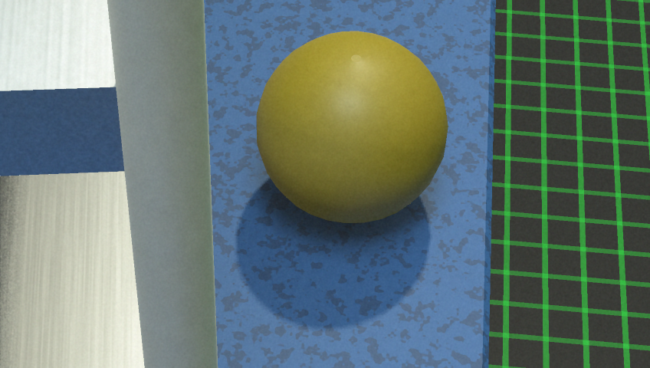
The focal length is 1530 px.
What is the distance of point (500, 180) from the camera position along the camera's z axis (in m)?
1.579

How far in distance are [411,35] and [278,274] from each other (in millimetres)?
113

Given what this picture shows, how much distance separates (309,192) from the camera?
43.5cm

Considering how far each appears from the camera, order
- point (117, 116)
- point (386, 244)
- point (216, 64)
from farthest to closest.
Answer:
1. point (216, 64)
2. point (386, 244)
3. point (117, 116)

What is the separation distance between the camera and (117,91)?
0.201m

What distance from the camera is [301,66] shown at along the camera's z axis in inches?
17.10

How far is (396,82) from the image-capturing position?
429mm

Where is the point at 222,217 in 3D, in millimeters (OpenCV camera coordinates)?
(-31, 10, 465)

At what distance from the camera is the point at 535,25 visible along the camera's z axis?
173.6 cm

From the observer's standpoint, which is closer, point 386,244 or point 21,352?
point 21,352

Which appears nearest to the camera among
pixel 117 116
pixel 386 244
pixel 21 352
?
pixel 117 116

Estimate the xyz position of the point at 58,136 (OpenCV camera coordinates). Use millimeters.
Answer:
(-37, -6, 209)

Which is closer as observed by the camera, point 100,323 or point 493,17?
point 100,323

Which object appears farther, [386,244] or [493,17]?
[493,17]

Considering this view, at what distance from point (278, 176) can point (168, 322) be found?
20.9cm

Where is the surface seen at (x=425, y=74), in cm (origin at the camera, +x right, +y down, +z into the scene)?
(2.9, -3.2, 44.0)

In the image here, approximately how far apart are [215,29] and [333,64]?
100 mm

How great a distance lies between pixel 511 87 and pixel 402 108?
4.126 ft

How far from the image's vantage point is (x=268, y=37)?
517mm

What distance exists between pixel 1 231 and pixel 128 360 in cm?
5.9

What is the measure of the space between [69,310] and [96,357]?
1.8cm

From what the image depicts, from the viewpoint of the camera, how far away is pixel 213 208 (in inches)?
18.38

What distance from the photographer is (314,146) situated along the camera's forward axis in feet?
1.399
